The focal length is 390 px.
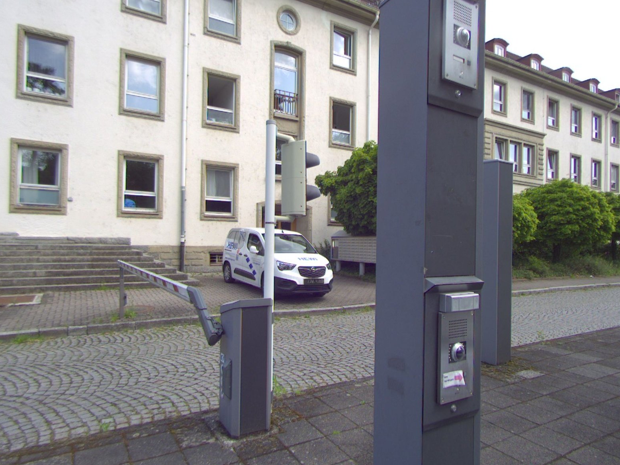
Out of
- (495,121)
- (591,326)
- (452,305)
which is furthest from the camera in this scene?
(452,305)

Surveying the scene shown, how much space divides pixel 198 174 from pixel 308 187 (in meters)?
12.8

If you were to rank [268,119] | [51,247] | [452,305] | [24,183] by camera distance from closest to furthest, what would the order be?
[268,119], [452,305], [51,247], [24,183]

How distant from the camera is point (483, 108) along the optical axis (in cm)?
136

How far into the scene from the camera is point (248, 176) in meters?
2.90

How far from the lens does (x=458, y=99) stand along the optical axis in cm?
129

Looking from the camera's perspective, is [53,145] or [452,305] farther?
[53,145]

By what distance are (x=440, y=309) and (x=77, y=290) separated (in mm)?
8939

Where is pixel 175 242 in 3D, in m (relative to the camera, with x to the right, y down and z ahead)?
(-5.07, 0.36, 14.60)

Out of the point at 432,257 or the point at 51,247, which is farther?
the point at 432,257

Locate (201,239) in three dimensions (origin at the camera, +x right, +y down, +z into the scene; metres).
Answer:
(-4.23, 0.26, 15.13)

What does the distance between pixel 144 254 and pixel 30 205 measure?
13.5 ft

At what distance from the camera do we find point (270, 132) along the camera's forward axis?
3.03 metres

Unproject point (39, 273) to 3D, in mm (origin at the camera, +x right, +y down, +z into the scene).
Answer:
(-7027, 1026, 9937)

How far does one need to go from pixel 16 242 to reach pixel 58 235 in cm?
177

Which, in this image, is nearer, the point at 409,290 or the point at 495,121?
the point at 495,121

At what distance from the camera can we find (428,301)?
11.2 meters

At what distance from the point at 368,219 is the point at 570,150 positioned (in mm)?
34130

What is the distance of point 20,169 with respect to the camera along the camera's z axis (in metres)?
12.7

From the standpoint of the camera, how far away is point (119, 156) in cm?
1359

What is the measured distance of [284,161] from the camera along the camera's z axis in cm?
313

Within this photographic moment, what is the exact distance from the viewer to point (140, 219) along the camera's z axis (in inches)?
551

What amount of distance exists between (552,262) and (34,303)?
2004 cm
